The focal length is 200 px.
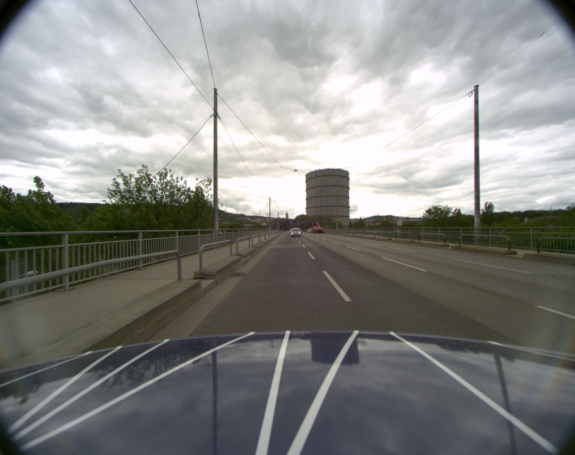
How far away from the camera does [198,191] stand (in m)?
16.3

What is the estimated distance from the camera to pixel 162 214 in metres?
12.8

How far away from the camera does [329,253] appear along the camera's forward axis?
12.0 meters

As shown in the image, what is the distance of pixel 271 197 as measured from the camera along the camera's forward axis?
2358 inches

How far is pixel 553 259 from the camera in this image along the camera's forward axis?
814 cm

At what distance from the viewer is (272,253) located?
43.9 feet

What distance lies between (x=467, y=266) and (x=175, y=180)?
16966 millimetres

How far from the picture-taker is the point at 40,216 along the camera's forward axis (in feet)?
51.5

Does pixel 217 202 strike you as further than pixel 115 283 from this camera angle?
Yes

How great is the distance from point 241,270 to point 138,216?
820 cm

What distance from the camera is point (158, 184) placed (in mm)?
14492

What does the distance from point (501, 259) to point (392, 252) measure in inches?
184

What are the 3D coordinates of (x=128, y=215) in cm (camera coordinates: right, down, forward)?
(-1151, -103, 1450)

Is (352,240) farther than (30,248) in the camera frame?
Yes

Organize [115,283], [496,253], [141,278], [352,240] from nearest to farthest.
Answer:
[115,283] → [141,278] → [496,253] → [352,240]

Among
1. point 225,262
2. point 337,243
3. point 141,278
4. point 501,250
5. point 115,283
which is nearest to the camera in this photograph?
point 115,283

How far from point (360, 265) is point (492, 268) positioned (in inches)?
185

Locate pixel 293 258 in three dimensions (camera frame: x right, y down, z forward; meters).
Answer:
(0.26, 1.56, 10.82)

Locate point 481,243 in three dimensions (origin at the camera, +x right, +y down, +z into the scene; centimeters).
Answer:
(1436, 99, 1500)

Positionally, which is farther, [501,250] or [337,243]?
[337,243]

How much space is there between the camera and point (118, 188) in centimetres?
1227

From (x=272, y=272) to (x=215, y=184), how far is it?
34.0ft

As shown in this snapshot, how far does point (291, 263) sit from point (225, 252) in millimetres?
5275
